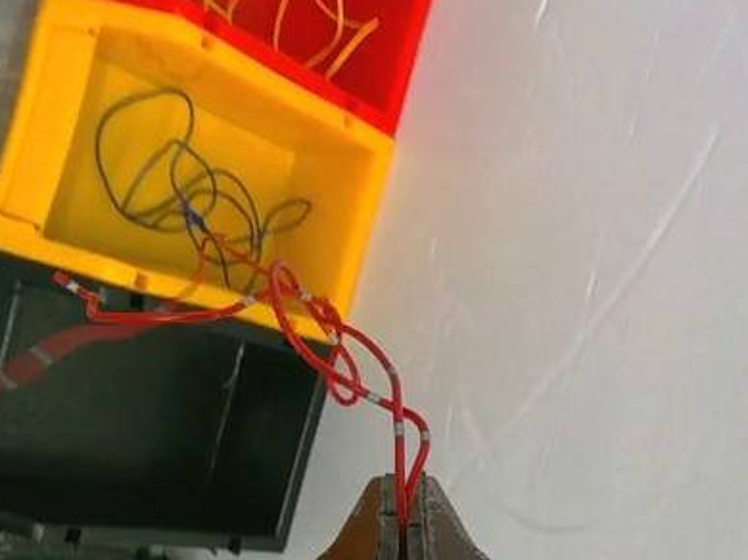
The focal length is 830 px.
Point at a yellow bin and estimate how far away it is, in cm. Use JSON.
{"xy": [221, 142], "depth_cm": 47.1}
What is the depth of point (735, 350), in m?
0.300
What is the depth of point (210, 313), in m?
0.405
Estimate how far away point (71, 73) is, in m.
0.373
